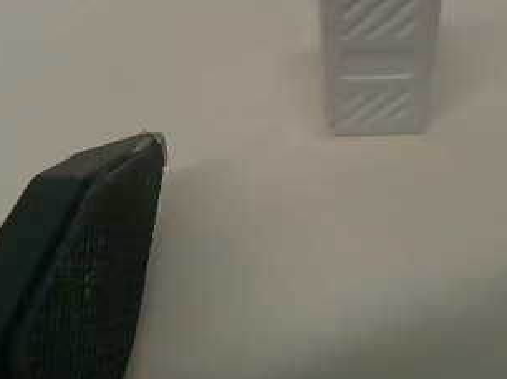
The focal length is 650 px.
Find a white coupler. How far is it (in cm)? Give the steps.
Location: (378, 32)
Opposite edges: (320, 32), (437, 26)
Apparent size = √((437 − 320)² + (32 − 26)²) = 117 px
Physical size ≈ 1.9 cm
Depth = focal length × physical size ÷ apparent size = 650 × 1.9 ÷ 117 = 10.6 cm
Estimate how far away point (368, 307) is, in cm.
9.6
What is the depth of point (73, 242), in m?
0.066
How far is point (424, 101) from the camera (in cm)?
11.5
